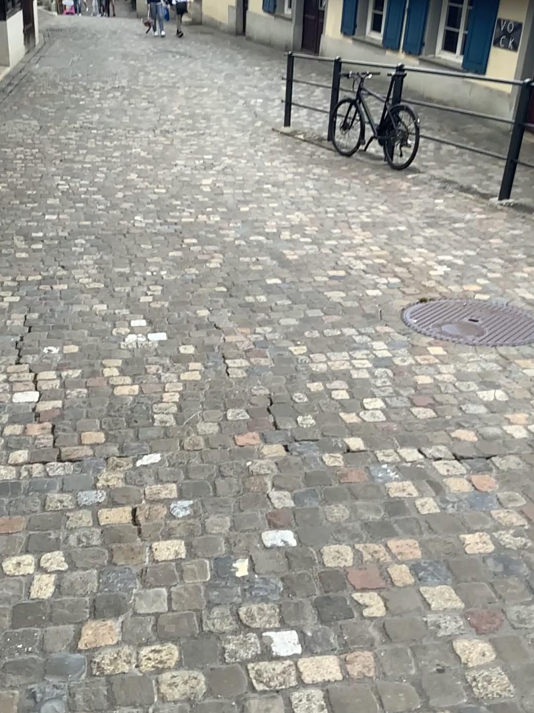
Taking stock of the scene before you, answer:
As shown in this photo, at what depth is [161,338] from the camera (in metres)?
3.82

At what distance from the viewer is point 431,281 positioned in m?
4.71

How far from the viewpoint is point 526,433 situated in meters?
3.01

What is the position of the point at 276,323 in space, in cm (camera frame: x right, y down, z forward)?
(4, -17, 404)

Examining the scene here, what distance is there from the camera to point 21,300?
4.18 m

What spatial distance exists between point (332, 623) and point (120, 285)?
276 centimetres

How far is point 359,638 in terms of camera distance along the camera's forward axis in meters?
2.01

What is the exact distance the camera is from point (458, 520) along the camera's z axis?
2476mm

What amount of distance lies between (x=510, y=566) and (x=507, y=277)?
116 inches

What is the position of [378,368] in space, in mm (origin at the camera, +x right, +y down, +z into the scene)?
(489, 53, 3567)

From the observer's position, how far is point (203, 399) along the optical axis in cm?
323

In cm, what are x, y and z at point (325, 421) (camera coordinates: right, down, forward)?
(22, 25, 308)

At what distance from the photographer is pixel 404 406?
126 inches

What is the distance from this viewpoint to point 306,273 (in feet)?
15.4
